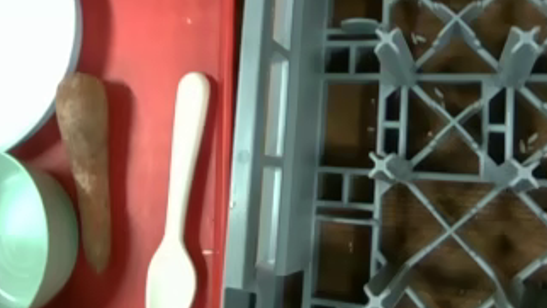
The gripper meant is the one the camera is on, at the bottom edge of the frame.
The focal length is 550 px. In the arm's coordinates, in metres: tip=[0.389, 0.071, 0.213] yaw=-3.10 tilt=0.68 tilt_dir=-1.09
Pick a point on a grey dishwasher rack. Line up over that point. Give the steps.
Grey dishwasher rack: pixel (532, 55)
Spot straight below the gripper: (386, 237)
Error right in the picture ≈ 0.068 m
Error up in the picture ≈ 0.078 m
Picture right, in the arm's axes = (cos(yaw), sin(yaw)) = (cos(-3.10), sin(-3.10)) = (-0.999, -0.042)
Picture up, in the arm's axes = (-sin(yaw), cos(yaw)) = (0.042, -0.999)
Move = error right · picture right + error up · picture up = 0.068 · (-0.999, -0.042) + 0.078 · (0.042, -0.999) = (-0.065, -0.081) m
Goal = tip + move = (0.389, 0.071) + (-0.065, -0.081) = (0.324, -0.010) m
Distance to move = √((-0.065)² + (-0.081)²) = 0.104 m
Lined up to begin with (within 0.02 m)? 0.104 ≥ 0.02, so no
